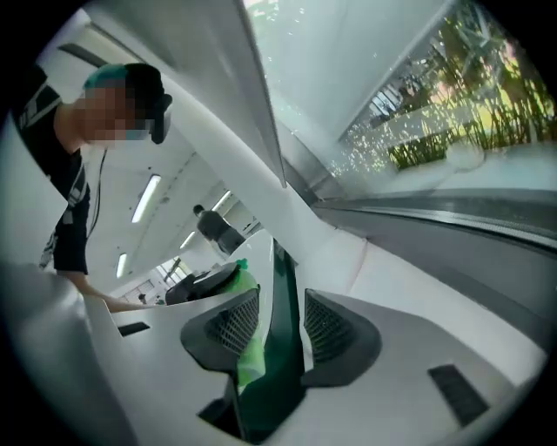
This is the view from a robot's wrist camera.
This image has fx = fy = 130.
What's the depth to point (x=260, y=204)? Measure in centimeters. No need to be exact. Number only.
62
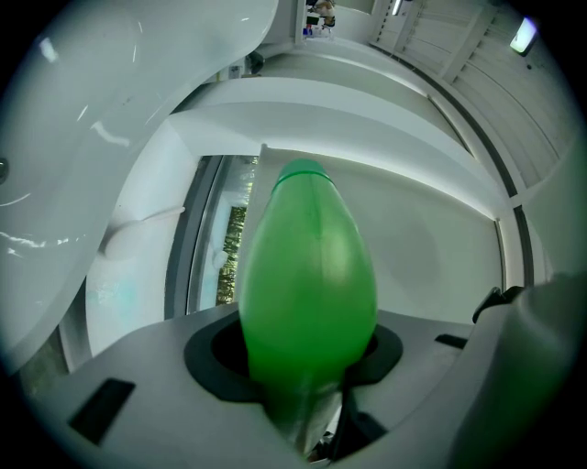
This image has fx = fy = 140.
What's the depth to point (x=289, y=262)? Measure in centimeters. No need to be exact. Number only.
6
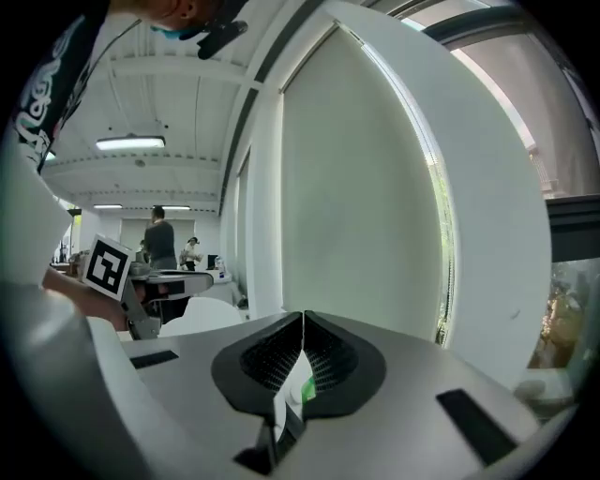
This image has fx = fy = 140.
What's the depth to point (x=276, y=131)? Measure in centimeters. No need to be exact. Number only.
95
